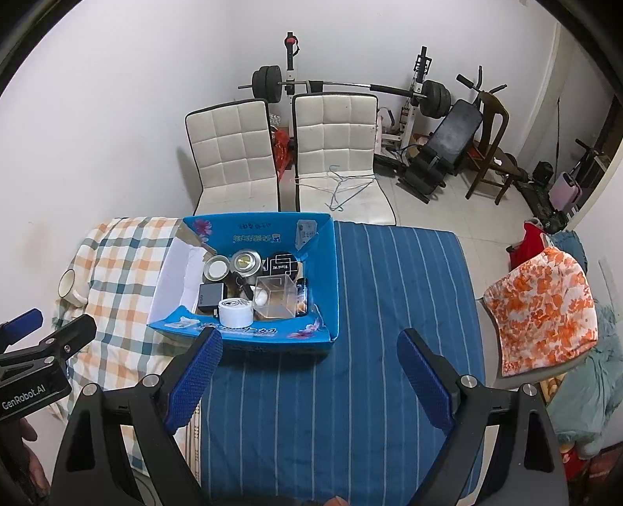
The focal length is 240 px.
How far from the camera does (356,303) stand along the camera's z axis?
1.640 feet

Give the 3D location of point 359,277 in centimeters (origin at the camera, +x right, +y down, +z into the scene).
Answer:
(10.8, 5.5, 53.4)

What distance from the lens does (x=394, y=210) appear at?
1678 millimetres

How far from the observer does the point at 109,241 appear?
22.60 inches

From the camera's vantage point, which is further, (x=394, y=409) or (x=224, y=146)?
(x=224, y=146)

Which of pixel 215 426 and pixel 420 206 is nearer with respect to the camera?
pixel 215 426

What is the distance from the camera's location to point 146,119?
30.96 inches

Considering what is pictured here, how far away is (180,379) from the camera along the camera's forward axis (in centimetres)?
7.2

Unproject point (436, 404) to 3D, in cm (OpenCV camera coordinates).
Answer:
(4.6, 5.5, 6.7)

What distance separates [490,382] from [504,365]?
0.084 m

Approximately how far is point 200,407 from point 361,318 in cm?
38.3

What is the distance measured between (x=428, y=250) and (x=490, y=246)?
1.436m

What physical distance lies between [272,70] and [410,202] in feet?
4.788

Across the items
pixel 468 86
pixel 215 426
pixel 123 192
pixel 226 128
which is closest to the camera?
pixel 215 426

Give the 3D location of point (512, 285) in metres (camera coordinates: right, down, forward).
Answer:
(0.744, 0.109, 0.658)

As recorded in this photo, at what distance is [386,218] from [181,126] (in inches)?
47.33

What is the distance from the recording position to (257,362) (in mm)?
429

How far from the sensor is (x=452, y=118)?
4.760 feet

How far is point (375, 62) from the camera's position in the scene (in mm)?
1555

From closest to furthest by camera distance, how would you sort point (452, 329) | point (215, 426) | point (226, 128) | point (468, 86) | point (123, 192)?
point (215, 426) → point (452, 329) → point (123, 192) → point (226, 128) → point (468, 86)

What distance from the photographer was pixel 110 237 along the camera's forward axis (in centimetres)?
58.1

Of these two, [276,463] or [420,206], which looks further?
[420,206]

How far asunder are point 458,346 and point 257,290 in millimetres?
461
